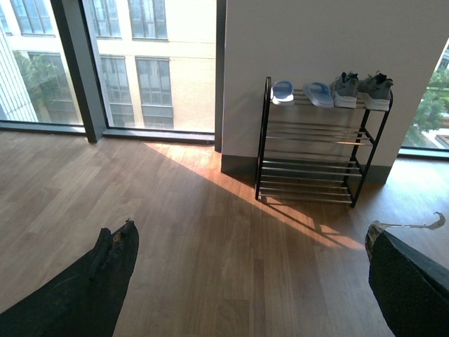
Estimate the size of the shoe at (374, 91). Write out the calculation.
Actual span ≈ 13.6 cm
Edge pixels: (371, 109), (378, 71)
Span in pixels = √((378 − 371)² + (109 − 71)²) = 39 px
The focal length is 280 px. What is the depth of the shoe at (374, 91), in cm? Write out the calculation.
Depth = focal length × actual span / span in pixels = 280 × 13.6 / 39 = 97.6 cm
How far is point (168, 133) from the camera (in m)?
1.762
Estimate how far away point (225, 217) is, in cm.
114.9
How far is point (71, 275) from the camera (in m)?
0.071
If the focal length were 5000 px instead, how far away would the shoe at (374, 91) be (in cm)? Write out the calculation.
Depth = focal length × actual span / span in pixels = 5000 × 13.6 / 39 = 1743.6 cm
